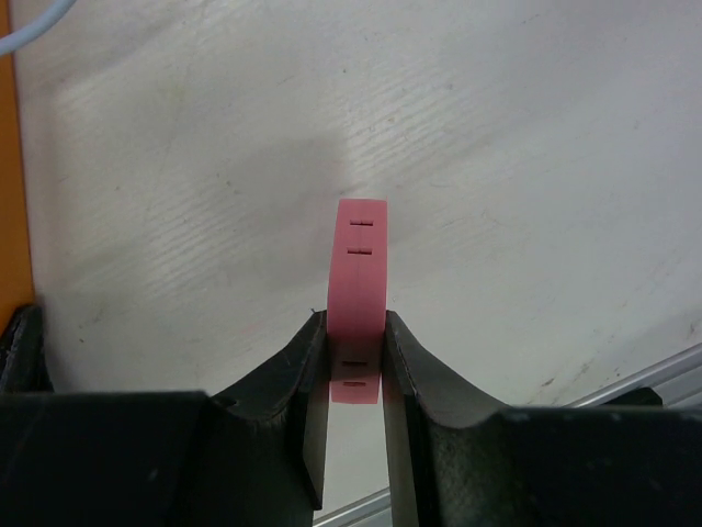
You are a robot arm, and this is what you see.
Input: So how far is the surface at [29, 24] from the surface at [546, 295]? A rough figure will do. Use a full sentence.
Output: The straight-line distance between the surface at [29, 24] and the surface at [546, 295] is 26 cm.
Input: Compare the depth of the surface at [661, 493] and the surface at [189, 387]. Which is farther? Use a full sentence.
Output: In terms of distance to the camera, between the surface at [661, 493] and the surface at [189, 387] the larger belongs to the surface at [189, 387].
Input: For the surface at [623, 273] and the surface at [29, 24], whose distance to the camera is larger? Use a full sentence.
Output: As for the surface at [623, 273] and the surface at [29, 24], the farther away is the surface at [623, 273].
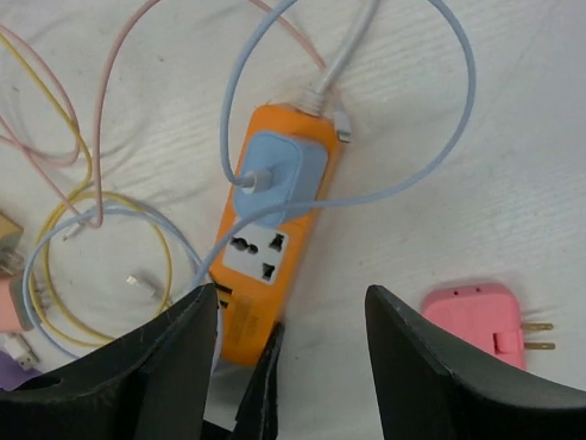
Input: So how far is the surface at [87, 266] from the surface at [249, 284]? A rough figure will do. Use a full sentence.
Output: The straight-line distance between the surface at [87, 266] and the surface at [249, 284] is 13 cm.
Input: Compare the depth of the surface at [102, 351] and the surface at [391, 263]. Which is farther? Use a full sentence.
Output: In terms of distance to the camera, between the surface at [102, 351] and the surface at [391, 263] the larger belongs to the surface at [391, 263].
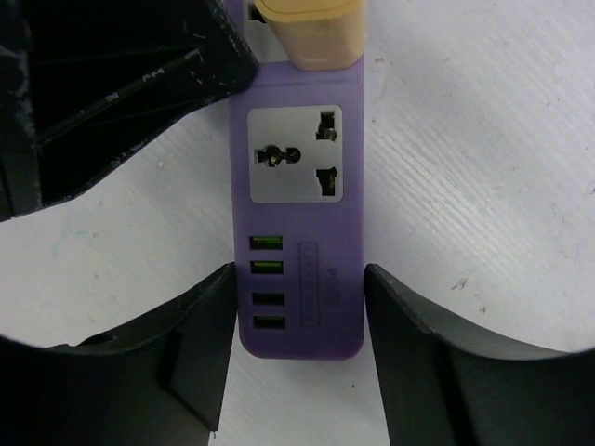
Input: So how far is the surface at [535, 379] from the surface at [203, 99]? A rough figure will do. Use a full sentence.
Output: The straight-line distance between the surface at [535, 379] and the surface at [203, 99] is 11 cm.
Input: Compare the depth of the surface at [167, 22] and the surface at [200, 177]. Which is farther? Use a full sentence.
Output: In terms of distance to the camera, between the surface at [167, 22] and the surface at [200, 177] the larger belongs to the surface at [200, 177].
